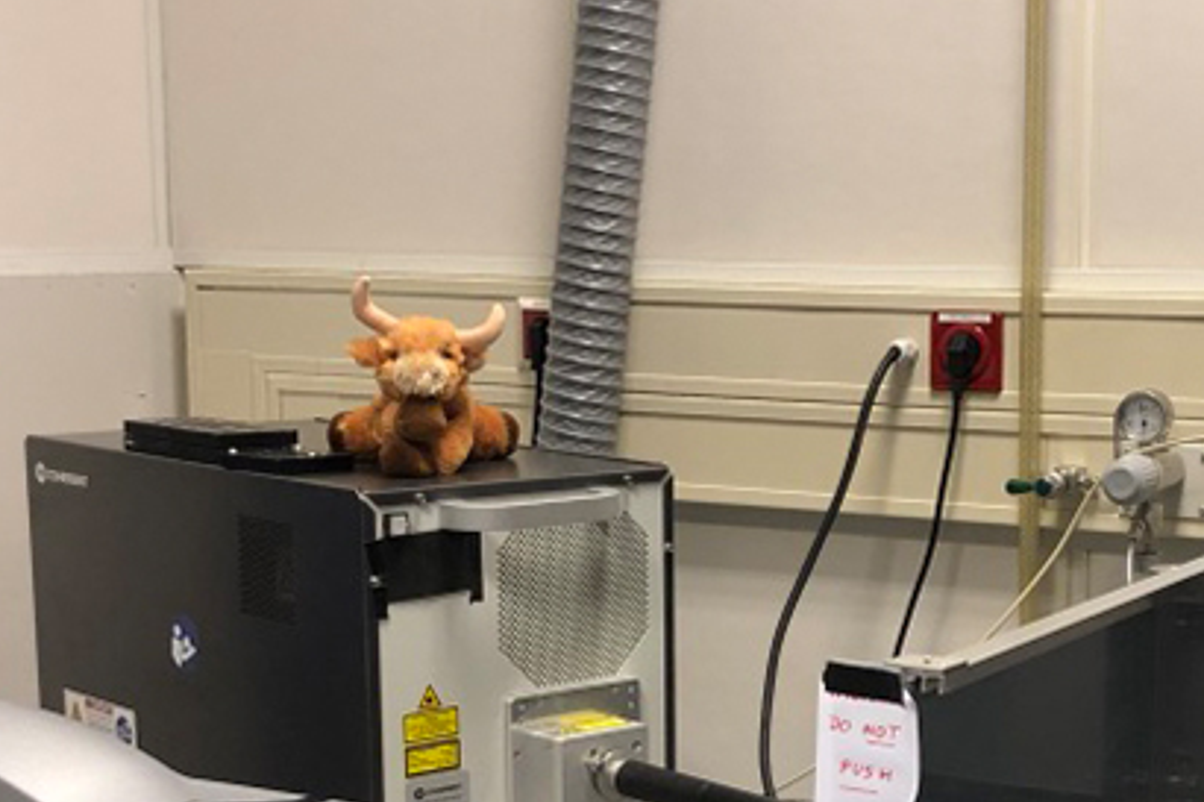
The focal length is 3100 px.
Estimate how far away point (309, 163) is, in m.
3.694
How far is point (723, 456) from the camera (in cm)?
342.6
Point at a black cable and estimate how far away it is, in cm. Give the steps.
Location: (811, 559)
Edge pixels: (759, 782), (888, 348)
Span in the image = √((888 - 759)² + (782 - 348)²) = 453 px
Physical span ≈ 49.0 cm
Distance = focal length · physical span / span in the image = 3100 · 49.0 / 453 = 335.3 cm
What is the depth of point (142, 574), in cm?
239.9
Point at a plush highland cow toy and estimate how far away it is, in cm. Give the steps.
Location: (421, 395)
Edge pixels: (362, 274), (456, 471)
Span in the image = √((456 - 362)² + (471 - 274)²) = 218 px
Physical span ≈ 16.9 cm
Distance = focal length · physical span / span in the image = 3100 · 16.9 / 218 = 240.3 cm
